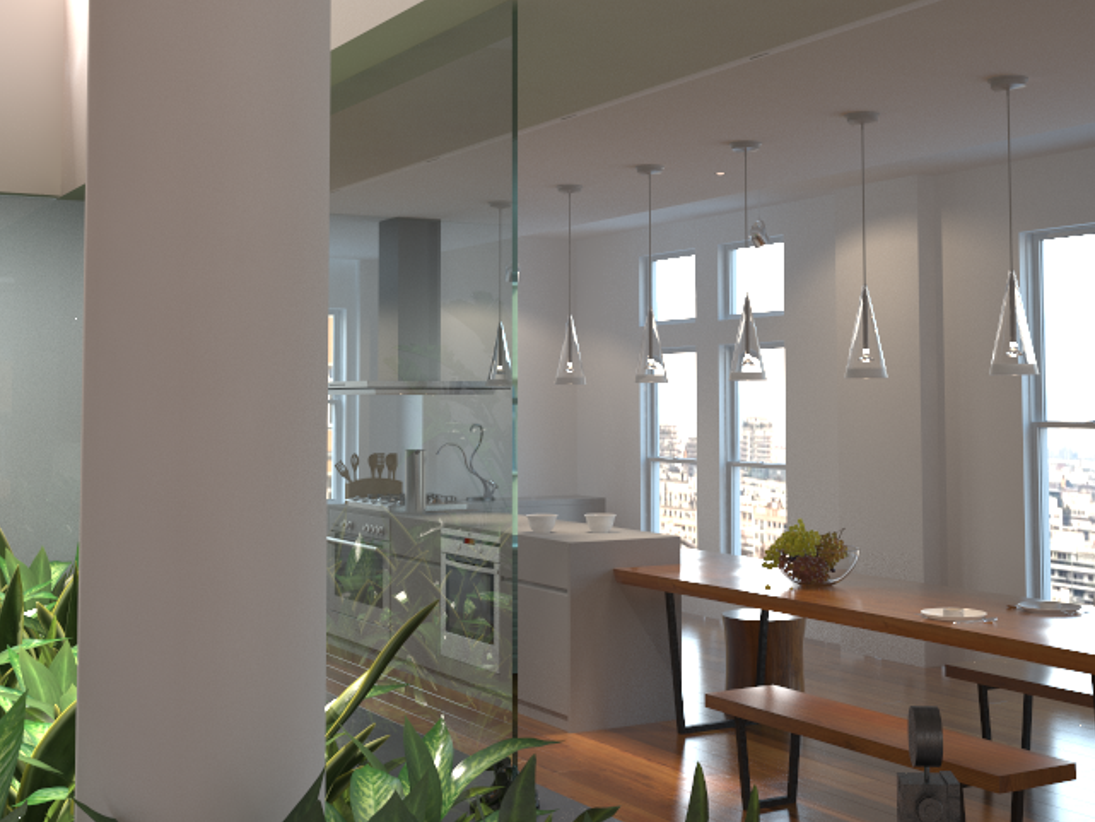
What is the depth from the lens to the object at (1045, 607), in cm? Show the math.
Edge pixels: (1016, 606), (1081, 610)
Actual size parallel to the image plane ≈ 23.2 cm
Size in pixels = √((1081 − 1016)² + (610 − 606)²) = 65 px
Focal length ≈ 1510 px
Depth = focal length × actual size ÷ size in pixels = 1510 × 23.2 ÷ 65 = 539.0 cm
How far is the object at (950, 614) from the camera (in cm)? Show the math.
Edge pixels: (920, 614), (988, 614)
Actual size parallel to the image plane ≈ 23.3 cm
Size in pixels = 988 − 920 = 68 px
Depth = focal length × actual size ÷ size in pixels = 1510 × 23.3 ÷ 68 = 517.4 cm
